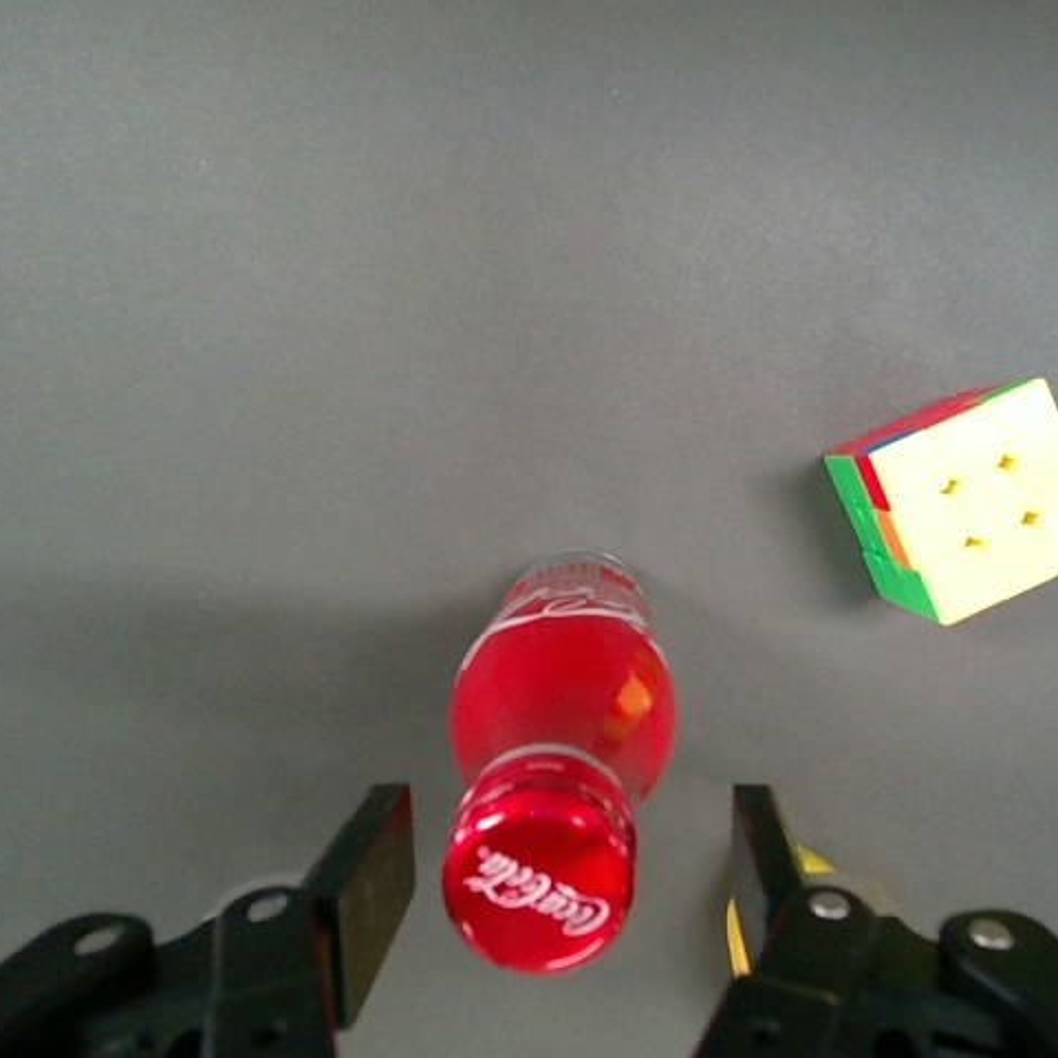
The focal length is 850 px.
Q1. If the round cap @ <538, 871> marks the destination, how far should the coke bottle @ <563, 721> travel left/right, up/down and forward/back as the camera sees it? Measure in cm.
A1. 0.1 to the left, then 1.3 down, then 3.0 back

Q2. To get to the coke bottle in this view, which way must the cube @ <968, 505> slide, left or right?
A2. left

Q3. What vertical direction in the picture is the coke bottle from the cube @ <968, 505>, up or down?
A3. down

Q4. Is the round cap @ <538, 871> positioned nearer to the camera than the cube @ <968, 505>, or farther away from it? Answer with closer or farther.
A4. closer

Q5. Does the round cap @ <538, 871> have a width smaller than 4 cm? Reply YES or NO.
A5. YES

